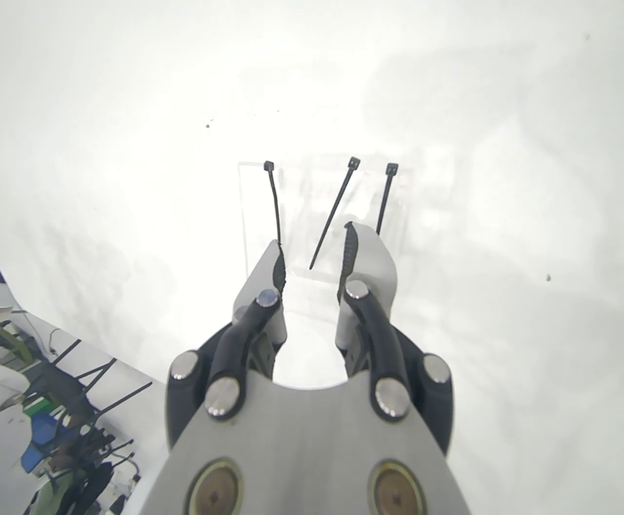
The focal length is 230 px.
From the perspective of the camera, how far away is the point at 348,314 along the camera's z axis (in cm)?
7.3

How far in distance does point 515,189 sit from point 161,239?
0.295m

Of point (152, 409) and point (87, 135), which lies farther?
point (152, 409)

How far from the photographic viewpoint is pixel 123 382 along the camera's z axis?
2.291m

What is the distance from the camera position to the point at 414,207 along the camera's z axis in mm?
137

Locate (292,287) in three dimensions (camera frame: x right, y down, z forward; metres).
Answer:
(-0.020, 0.036, 0.191)

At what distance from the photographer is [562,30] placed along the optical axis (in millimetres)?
93

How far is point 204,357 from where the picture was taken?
0.069 meters

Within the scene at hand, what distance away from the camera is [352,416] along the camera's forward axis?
62 millimetres

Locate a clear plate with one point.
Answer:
[254, 220]

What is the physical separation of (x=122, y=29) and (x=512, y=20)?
0.823 ft

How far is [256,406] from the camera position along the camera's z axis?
0.203ft

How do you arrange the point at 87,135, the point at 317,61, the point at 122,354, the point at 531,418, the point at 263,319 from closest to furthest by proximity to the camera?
the point at 263,319
the point at 317,61
the point at 531,418
the point at 87,135
the point at 122,354

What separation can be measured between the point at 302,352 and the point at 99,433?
4753mm

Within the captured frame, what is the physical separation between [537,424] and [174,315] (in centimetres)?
35.7

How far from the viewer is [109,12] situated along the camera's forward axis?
0.526ft

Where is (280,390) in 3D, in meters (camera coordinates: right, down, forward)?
(-0.011, 0.044, 0.065)

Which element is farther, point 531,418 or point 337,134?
point 531,418
